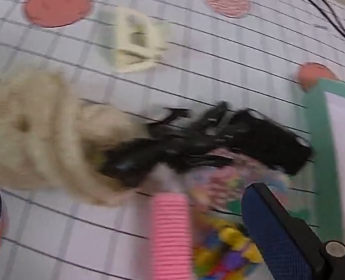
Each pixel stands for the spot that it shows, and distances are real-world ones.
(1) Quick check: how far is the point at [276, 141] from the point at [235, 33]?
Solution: 13.9 centimetres
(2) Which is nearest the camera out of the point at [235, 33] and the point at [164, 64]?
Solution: The point at [164, 64]
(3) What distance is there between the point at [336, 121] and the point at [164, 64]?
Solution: 18.2 centimetres
